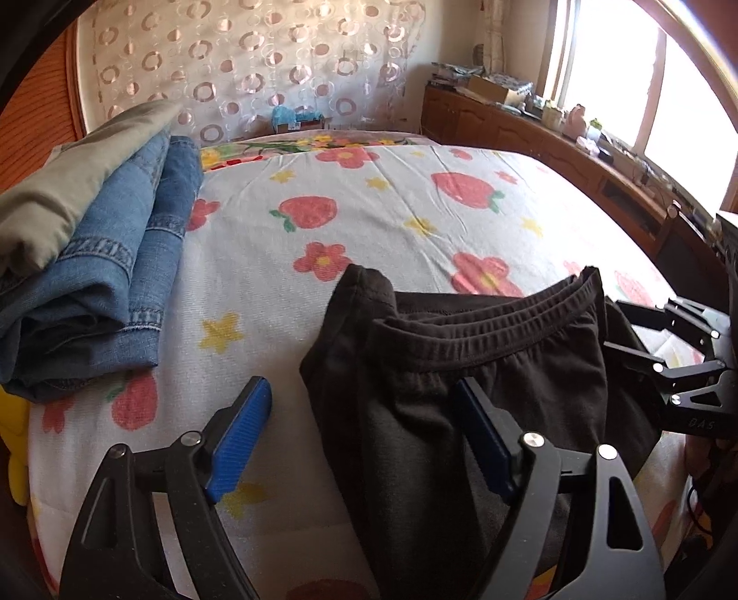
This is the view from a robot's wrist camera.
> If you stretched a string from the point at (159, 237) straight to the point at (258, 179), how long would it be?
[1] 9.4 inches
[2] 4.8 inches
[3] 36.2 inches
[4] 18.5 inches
[2] 4.8 inches
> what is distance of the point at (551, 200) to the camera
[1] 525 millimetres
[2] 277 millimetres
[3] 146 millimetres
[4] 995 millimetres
[2] 277 millimetres
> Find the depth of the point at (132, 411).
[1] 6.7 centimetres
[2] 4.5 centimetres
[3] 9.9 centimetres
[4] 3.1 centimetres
[3] 9.9 centimetres
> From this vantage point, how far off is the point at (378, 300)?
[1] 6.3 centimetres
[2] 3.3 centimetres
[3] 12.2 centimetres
[3] 12.2 centimetres
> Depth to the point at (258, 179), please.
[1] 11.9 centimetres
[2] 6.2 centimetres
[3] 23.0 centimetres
[3] 23.0 centimetres
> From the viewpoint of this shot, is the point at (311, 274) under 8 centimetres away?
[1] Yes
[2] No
[2] No
